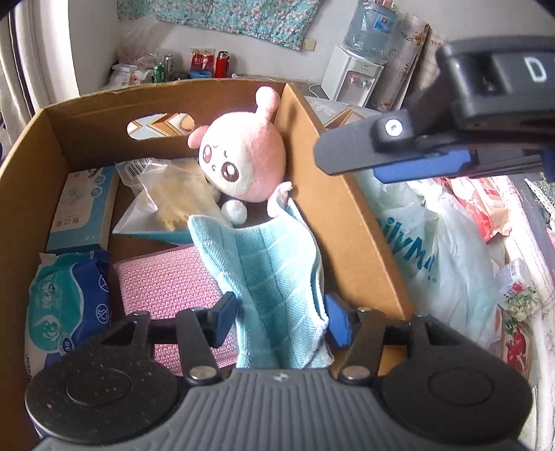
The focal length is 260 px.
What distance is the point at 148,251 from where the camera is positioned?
0.21 meters

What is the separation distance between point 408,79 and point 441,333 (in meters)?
1.95

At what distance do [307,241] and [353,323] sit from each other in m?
0.09

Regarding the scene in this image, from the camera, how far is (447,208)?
8.29 inches

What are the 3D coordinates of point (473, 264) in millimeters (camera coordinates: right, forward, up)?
(167, 180, -23)

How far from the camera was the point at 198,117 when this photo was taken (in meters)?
0.25

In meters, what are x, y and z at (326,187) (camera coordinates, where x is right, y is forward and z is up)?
(0.033, 0.181, 0.036)

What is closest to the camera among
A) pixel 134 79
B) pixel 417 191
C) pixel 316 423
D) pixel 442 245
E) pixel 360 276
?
pixel 316 423

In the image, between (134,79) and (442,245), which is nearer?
(442,245)

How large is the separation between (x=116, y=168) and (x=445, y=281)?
1.150 ft

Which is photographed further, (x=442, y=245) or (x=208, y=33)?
(x=208, y=33)

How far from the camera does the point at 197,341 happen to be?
0.08 metres

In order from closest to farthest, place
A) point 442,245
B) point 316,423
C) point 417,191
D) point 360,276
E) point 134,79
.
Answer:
1. point 316,423
2. point 360,276
3. point 442,245
4. point 417,191
5. point 134,79

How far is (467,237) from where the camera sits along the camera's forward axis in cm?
19.3

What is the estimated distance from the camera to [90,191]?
0.23 m

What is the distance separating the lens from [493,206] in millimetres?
360

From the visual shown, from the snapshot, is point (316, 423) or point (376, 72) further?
point (376, 72)

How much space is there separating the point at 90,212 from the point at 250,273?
0.18 meters

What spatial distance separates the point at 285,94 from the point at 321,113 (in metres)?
0.27

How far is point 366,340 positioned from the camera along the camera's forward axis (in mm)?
78

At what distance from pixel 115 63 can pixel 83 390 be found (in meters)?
2.00

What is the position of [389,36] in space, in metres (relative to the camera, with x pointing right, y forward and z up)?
(0.667, 1.130, 1.237)

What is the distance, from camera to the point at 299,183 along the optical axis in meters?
0.22
